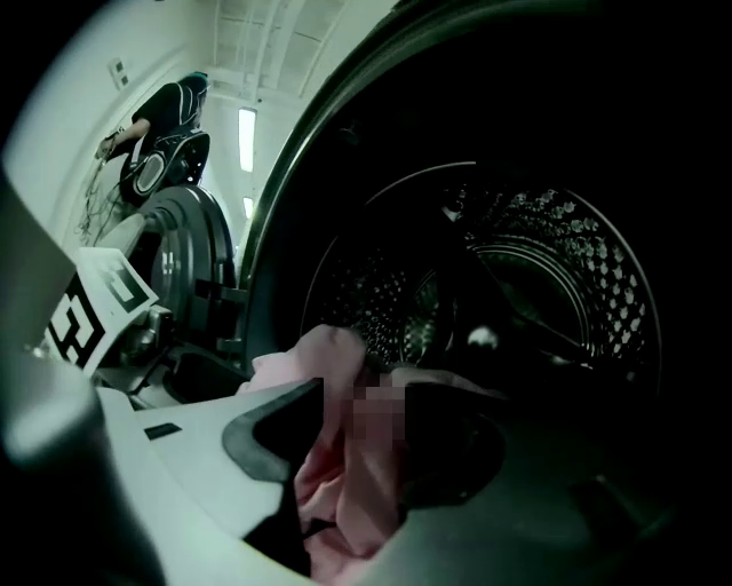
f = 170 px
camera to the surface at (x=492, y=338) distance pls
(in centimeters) approx. 36.6 cm
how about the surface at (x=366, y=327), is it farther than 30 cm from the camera yes
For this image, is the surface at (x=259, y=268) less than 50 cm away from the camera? yes
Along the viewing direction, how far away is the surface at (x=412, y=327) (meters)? approx. 0.524 m
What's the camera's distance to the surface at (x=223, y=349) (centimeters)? approx. 21.6 cm
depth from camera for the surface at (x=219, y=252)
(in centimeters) approx. 22.1 cm
